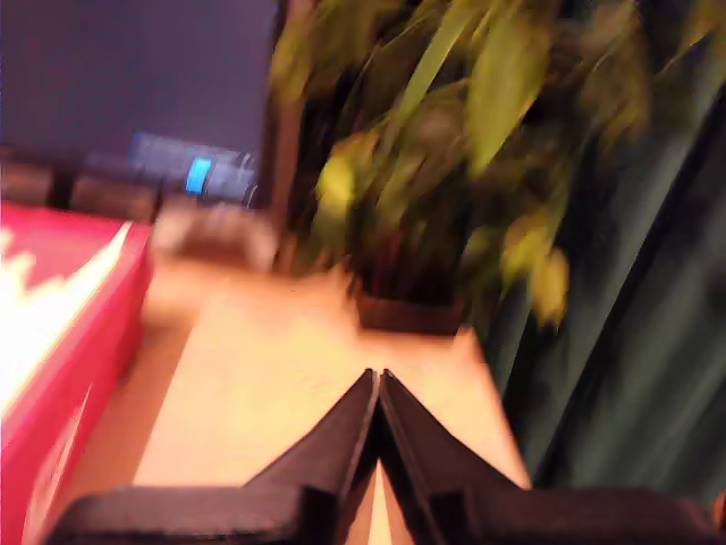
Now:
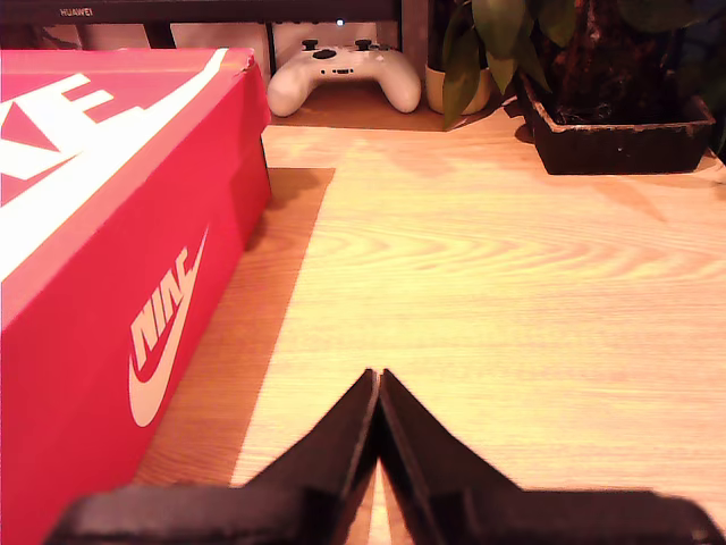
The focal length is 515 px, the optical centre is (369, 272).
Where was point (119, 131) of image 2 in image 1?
[46, 299]
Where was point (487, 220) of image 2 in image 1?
[314, 364]
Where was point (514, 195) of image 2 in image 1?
[336, 344]
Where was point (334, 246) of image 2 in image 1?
[196, 379]
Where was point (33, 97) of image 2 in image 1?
out of view
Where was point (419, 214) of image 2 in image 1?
[265, 354]
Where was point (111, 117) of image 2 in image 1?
[36, 282]
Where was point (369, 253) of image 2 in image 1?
[223, 386]
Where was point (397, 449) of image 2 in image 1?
on the gripper
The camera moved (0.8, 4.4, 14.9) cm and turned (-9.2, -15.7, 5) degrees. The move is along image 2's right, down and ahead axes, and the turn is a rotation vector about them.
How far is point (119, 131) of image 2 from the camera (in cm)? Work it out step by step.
Same point in image 1: (46, 299)
Lens distortion: small
With the camera's turn undone = (46, 299) rotated by (9.2, 15.7, -5) degrees = (217, 237)
Parallax in y = 237 - 131 = 106 px
Pixels from centre = 237 - 272 = -35 px
Depth = (focal length * move down - pixels from centre * move ahead) / parallax = (515 * 4.4 - (-35) * 14.9) / 106 = (2266 - (-521.5)) / 106 = 2787.5 / 106 = 26.3 cm
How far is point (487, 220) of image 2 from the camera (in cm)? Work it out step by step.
Same point in image 1: (314, 364)
Lens distortion: small
With the camera's turn undone = (314, 364) rotated by (9.2, 15.7, -5) degrees = (461, 279)
Parallax in y = 279 - 220 = 59 px
Pixels from centre = 279 - 272 = 7 px
Depth = (focal length * move down - pixels from centre * move ahead) / parallax = (515 * 4.4 - 7 * 14.9) / 59 = (2266 - 104.3) / 59 = 2161.7 / 59 = 36.6 cm
